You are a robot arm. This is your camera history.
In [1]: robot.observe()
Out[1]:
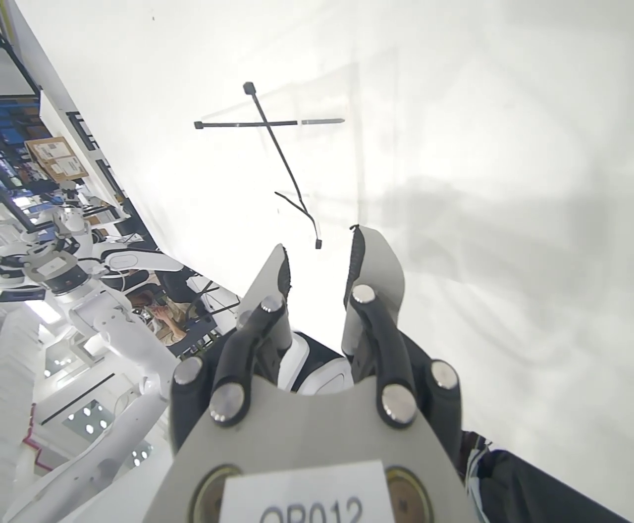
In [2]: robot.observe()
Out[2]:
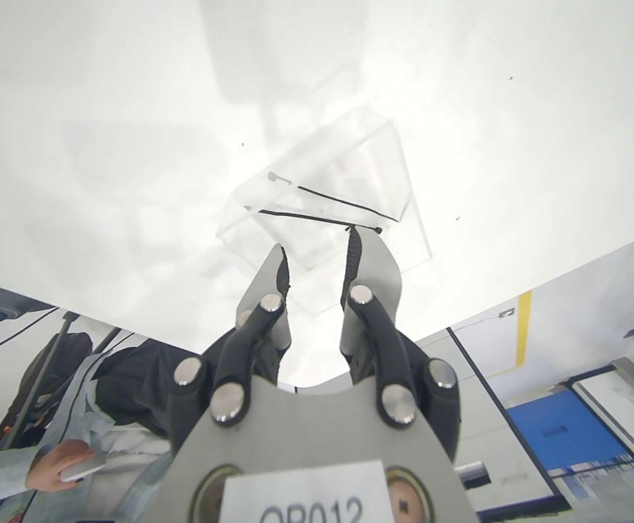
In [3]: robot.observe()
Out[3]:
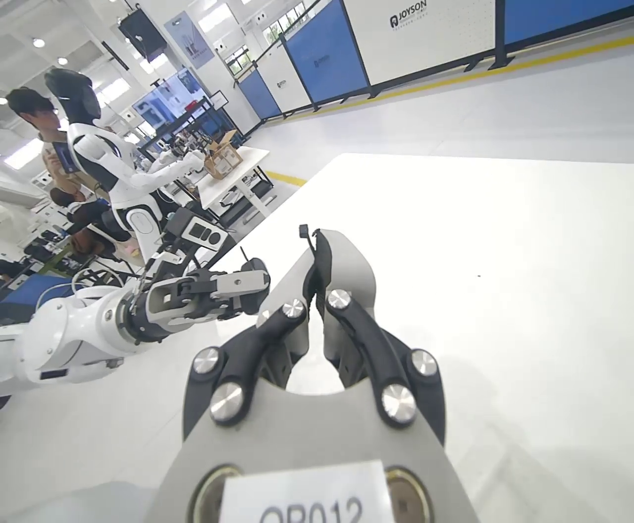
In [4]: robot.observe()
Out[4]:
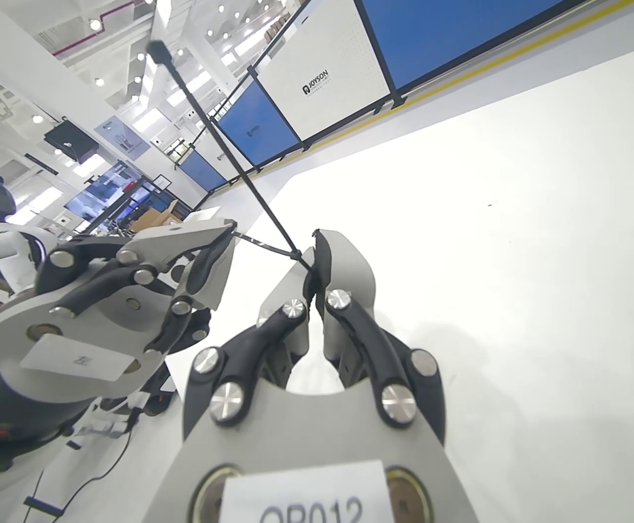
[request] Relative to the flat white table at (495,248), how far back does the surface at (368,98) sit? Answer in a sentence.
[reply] The difference in camera distance, the surface at (368,98) minus the flat white table at (495,248), is 2.062 meters.
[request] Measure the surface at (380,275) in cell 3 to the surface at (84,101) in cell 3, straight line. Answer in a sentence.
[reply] The direct distance between the surface at (380,275) in cell 3 and the surface at (84,101) in cell 3 works out to 1.812 meters.
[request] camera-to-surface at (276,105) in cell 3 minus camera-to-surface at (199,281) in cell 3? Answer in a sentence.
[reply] Along the optical axis, the surface at (276,105) in cell 3 lies beyond the surface at (199,281) in cell 3 by 3.950 meters.
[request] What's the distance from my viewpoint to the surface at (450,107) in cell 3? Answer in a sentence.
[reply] The surface at (450,107) in cell 3 is at a depth of 1.736 meters.
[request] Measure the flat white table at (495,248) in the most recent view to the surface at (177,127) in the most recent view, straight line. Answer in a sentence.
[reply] The surface at (177,127) in the most recent view lies at a distance from the flat white table at (495,248) in the most recent view of about 6.336 meters.
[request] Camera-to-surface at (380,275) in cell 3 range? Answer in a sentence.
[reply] The surface at (380,275) in cell 3 sits 0.356 meters from the camera.
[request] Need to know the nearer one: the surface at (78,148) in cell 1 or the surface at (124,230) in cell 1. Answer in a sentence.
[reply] Between the surface at (124,230) in cell 1 and the surface at (78,148) in cell 1, the nearer to the camera turns out to be the surface at (78,148) in cell 1.
